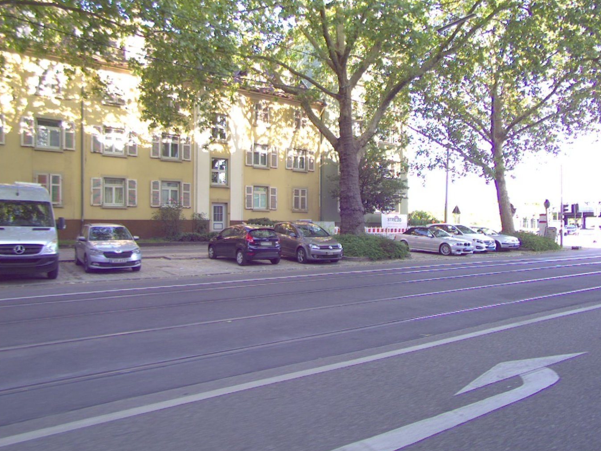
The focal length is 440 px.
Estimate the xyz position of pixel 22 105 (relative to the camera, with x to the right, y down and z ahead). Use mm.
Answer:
(-14802, -6160, 22390)

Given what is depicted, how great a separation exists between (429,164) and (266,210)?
11.9m

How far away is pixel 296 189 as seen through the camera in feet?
109

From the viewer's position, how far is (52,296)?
826 centimetres

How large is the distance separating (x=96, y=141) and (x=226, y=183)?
27.9 ft

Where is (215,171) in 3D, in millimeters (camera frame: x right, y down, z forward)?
(-5804, -3485, 29339)

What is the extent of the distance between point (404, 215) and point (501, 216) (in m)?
9.99

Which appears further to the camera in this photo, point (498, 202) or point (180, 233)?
point (498, 202)

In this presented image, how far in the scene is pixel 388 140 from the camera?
38.8m

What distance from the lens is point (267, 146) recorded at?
31715 millimetres

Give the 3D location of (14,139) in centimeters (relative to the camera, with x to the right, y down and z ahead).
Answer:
(-1508, -435, 2218)

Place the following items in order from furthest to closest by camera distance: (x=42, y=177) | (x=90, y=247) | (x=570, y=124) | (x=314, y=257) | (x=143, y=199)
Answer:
1. (x=570, y=124)
2. (x=143, y=199)
3. (x=42, y=177)
4. (x=314, y=257)
5. (x=90, y=247)

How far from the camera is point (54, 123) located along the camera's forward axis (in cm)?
2372

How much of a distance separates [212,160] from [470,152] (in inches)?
677

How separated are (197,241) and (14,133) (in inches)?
432

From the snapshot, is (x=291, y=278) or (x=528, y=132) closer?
(x=291, y=278)

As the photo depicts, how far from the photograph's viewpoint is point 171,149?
2784 centimetres

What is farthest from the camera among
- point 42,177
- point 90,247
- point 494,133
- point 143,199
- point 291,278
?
point 494,133

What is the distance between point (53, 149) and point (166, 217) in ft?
23.1

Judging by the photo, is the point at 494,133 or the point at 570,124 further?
the point at 494,133

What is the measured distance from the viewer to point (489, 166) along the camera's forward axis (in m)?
30.0

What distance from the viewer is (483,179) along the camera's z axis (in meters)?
26.6

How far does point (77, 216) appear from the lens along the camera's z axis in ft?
79.1
